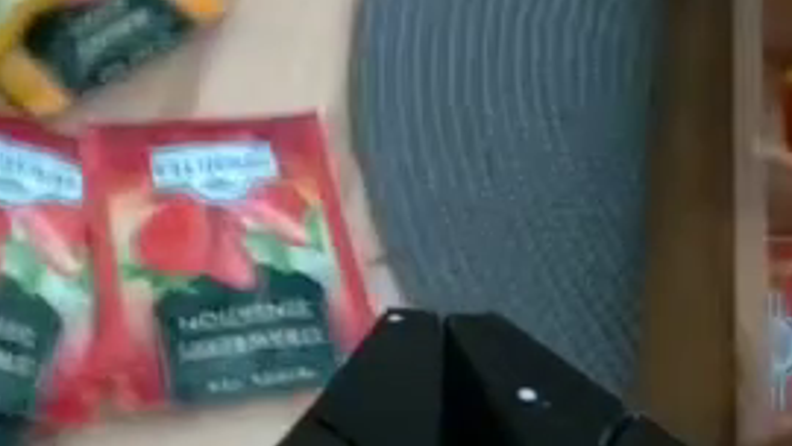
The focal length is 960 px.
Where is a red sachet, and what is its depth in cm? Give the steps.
Position in the image: (227, 265)
Edges: (96, 270), (353, 250)
Size in the image = √((353 − 96)² + (270 − 250)²) = 258 px
Actual size ≈ 6.3 cm
Distance = focal length × actual size ÷ size in the image = 960 × 6.3 ÷ 258 = 23.4 cm
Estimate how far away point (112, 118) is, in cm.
25.2
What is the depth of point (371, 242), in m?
0.248
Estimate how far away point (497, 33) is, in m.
0.297
